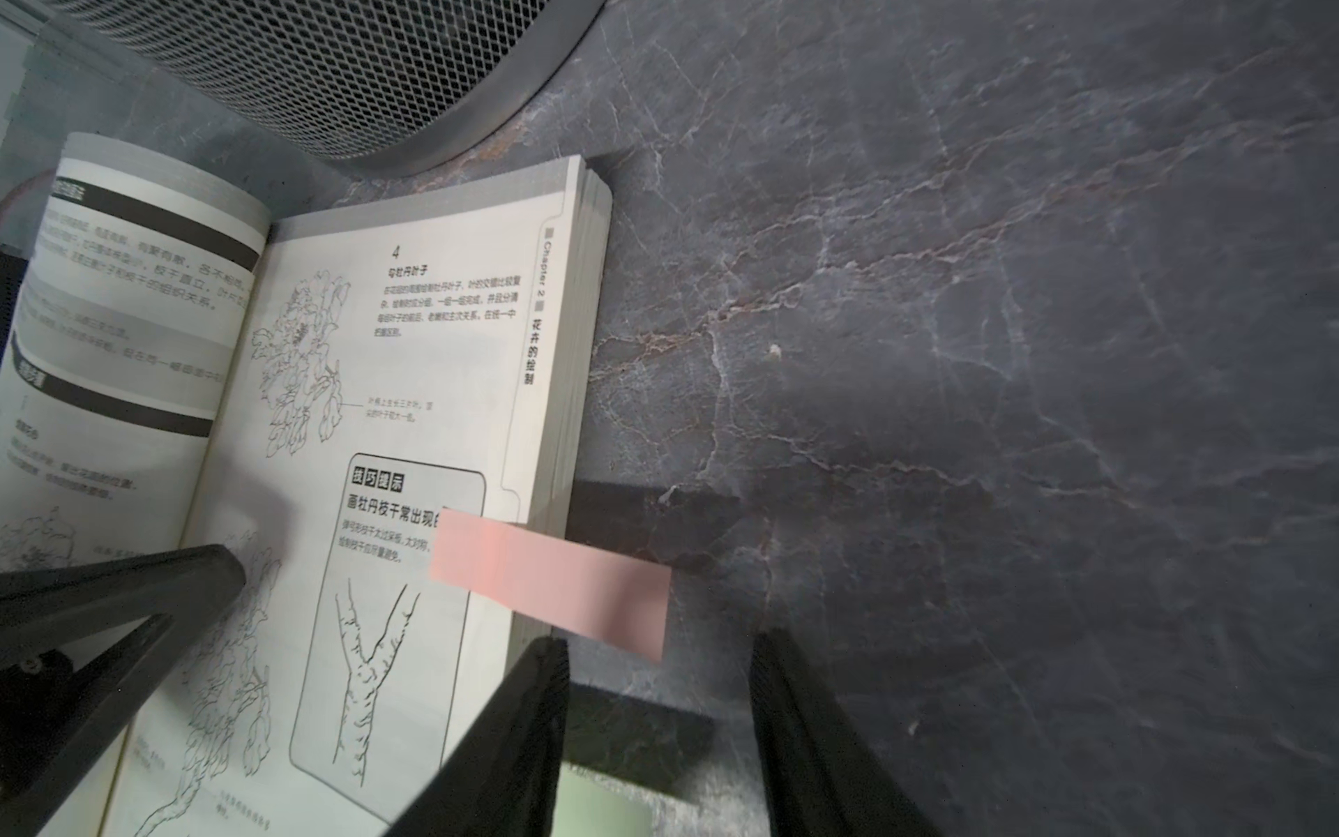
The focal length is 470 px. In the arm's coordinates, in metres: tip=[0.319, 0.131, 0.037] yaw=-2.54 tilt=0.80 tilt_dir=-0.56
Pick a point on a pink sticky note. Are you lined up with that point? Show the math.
Pink sticky note: at (551, 579)
Spot straight below the gripper: (703, 646)
Error right in the image ~ -0.031 m
Error up in the image ~ 0.015 m
Image right, in the arm's axes = (cos(yaw), sin(yaw)) = (cos(-2.54), sin(-2.54)) = (-0.824, -0.566)
Image up, in the arm's axes = (-sin(yaw), cos(yaw)) = (0.566, -0.824)
Move = error right * image right + error up * image up = -0.031 * (-0.824, -0.566) + 0.015 * (0.566, -0.824) = (0.034, 0.005) m
Goal = tip + move = (0.319, 0.131) + (0.034, 0.005) = (0.353, 0.136) m
Length of the move = sqrt(0.034**2 + 0.005**2) = 0.034 m
Lined up (within 0.02 m)? 0.034 >= 0.02, so no
